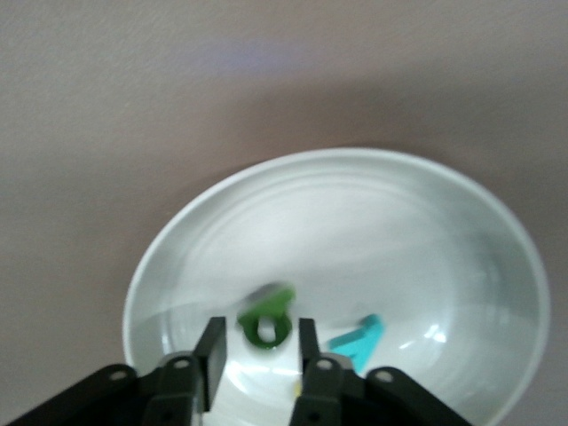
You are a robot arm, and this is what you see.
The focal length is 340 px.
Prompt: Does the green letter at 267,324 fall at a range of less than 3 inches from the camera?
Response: no

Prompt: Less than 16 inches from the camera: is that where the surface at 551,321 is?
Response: yes

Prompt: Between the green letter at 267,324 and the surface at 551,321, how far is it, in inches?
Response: ~6.2 inches

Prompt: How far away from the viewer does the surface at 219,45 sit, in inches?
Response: ~5.5 inches

